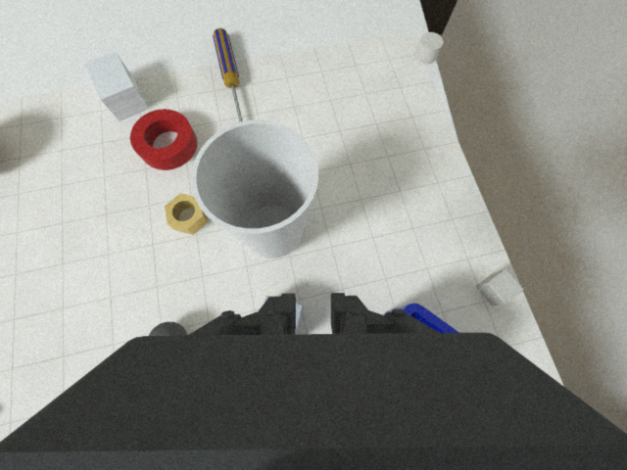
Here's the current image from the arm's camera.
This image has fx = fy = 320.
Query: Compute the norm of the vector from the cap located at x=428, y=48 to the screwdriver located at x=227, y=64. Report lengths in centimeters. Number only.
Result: 22
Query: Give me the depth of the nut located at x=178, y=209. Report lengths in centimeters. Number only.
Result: 30
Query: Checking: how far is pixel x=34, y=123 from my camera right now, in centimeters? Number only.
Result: 33
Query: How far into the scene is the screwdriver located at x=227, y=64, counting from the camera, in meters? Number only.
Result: 0.34
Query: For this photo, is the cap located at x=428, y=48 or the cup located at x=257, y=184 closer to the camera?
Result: cup
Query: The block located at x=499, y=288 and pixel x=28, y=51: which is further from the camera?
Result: pixel x=28, y=51
